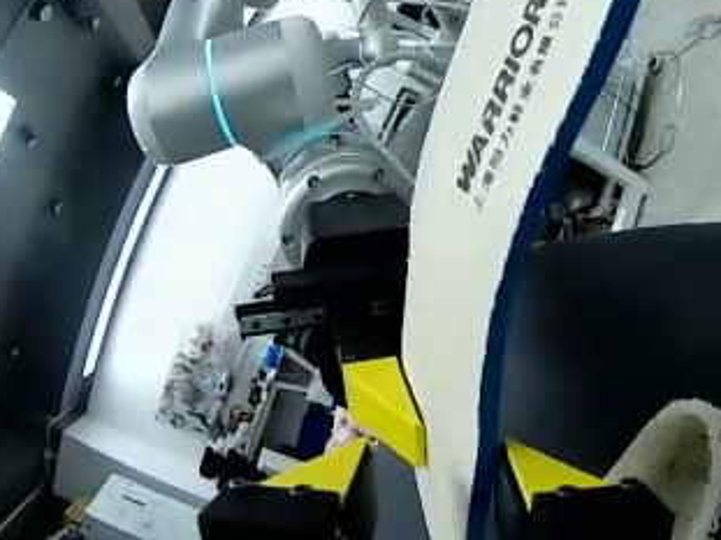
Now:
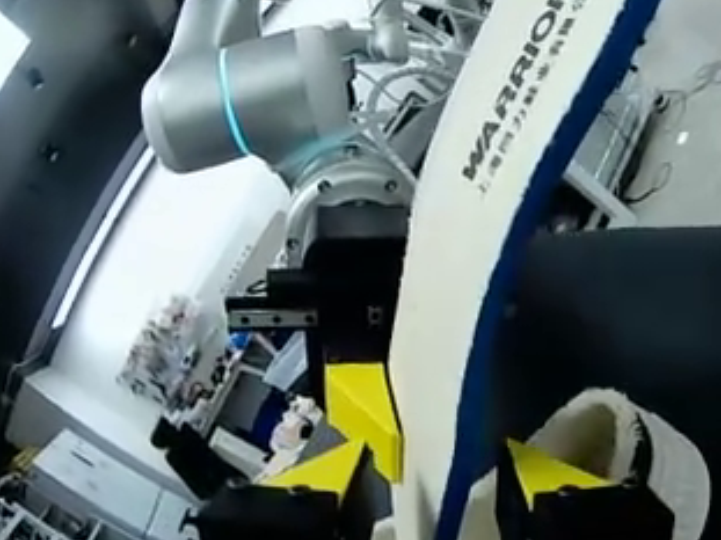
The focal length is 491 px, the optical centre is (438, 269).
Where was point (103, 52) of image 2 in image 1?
[89, 97]
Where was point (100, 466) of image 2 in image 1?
[153, 505]
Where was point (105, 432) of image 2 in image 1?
[152, 470]
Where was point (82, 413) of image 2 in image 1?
[126, 455]
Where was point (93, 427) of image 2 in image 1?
[140, 467]
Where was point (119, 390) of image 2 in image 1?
[159, 427]
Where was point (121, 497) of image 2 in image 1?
[178, 532]
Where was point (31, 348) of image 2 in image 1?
[65, 400]
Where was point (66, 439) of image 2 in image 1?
[114, 483]
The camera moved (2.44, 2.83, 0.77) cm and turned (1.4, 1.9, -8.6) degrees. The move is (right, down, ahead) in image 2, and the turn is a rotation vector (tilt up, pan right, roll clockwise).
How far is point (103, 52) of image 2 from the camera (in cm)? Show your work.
Same point in image 1: (89, 97)
Lens distortion: too large to triangulate
Estimated depth: about 314.5 cm
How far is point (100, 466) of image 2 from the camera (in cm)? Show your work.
Same point in image 1: (153, 505)
Lens distortion: too large to triangulate
Estimated depth: about 323.6 cm
